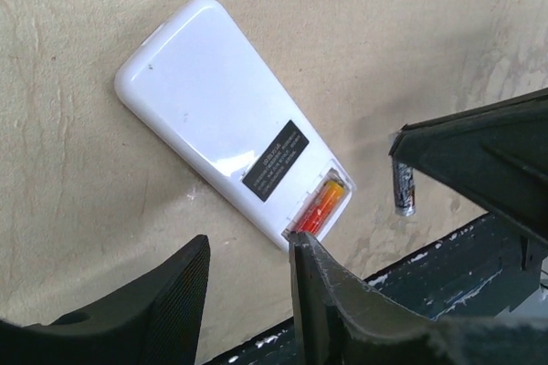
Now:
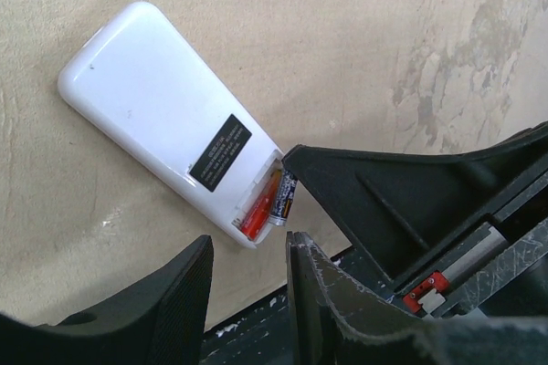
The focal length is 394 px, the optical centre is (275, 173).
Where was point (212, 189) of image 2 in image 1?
[264, 198]
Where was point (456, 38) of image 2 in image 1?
[529, 42]
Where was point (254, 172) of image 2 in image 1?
[308, 181]
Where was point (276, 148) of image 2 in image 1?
[332, 157]
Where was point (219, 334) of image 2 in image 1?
[259, 345]
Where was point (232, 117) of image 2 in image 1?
[290, 123]
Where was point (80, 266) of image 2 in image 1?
[126, 270]
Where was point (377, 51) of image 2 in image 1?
[444, 54]
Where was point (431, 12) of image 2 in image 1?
[505, 13]
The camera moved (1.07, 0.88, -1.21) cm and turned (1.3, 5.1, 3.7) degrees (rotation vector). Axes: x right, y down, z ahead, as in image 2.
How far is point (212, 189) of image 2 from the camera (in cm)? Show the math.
Match in image 1: (264, 198)
Lens distortion: small
Without the rotation = (264, 198) rotated by (-1.3, -5.1, -3.7) degrees = (231, 209)
Disparity in y = 209 - 189 = 20 px
Pixels from centre = 209 - 173 = 36 px
Depth = (focal length · move down - pixels from centre · move ahead) / disparity = (394 · 0.88 - 36 · (-1.21)) / 20 = (346.72 - (-43.56)) / 20 = 390.28 / 20 = 19.5 cm
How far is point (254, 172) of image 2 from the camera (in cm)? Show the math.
Match in image 1: (308, 181)
Lens distortion: small
Without the rotation = (308, 181) rotated by (-1.3, -5.1, -3.7) degrees = (274, 189)
Disparity in x = 274 - 254 = 20 px
Pixels from centre = 274 - 275 = -1 px
Depth = (focal length · move right - pixels from centre · move ahead) / disparity = (394 · 1.07 - (-1) · (-1.21)) / 20 = (421.58 - 1.21) / 20 = 420.37 / 20 = 21.0 cm
